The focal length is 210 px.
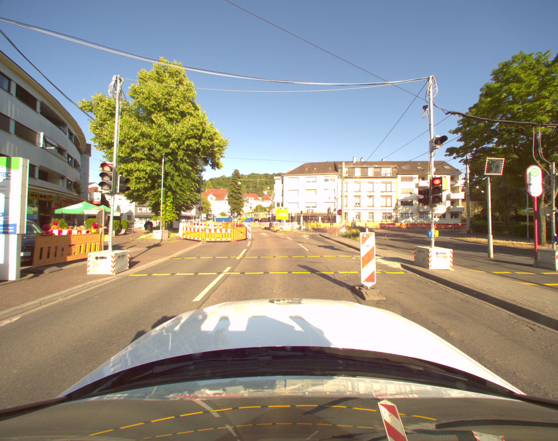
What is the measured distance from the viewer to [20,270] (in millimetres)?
5287

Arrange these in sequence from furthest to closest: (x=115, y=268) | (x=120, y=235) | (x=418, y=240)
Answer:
(x=120, y=235), (x=418, y=240), (x=115, y=268)

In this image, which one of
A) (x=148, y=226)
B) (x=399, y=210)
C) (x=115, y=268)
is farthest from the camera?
(x=399, y=210)

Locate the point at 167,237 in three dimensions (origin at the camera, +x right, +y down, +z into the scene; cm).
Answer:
(-847, 132, 1533)

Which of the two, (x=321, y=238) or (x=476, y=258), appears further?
(x=321, y=238)

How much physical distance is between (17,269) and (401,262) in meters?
10.9

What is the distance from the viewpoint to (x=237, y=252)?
1012 centimetres

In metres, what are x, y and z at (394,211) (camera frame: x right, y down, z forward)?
(25.03, -1.75, 46.72)

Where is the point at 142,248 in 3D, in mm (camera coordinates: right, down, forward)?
(-7754, 1584, 11509)

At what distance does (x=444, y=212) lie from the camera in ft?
152

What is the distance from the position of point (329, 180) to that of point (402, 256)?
41.4m

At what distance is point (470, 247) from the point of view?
13.3m

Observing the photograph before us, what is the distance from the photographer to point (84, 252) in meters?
7.74

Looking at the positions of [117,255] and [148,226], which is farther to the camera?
[148,226]

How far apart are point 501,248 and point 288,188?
40144mm

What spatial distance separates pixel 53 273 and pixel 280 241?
11324 mm

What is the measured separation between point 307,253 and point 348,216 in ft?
131

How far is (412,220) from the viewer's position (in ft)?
153

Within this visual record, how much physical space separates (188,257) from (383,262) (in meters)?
7.95

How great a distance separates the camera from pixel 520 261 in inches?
331

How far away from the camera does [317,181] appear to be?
48446 millimetres

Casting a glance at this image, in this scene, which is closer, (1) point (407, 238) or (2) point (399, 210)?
(1) point (407, 238)

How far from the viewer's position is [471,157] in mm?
16196
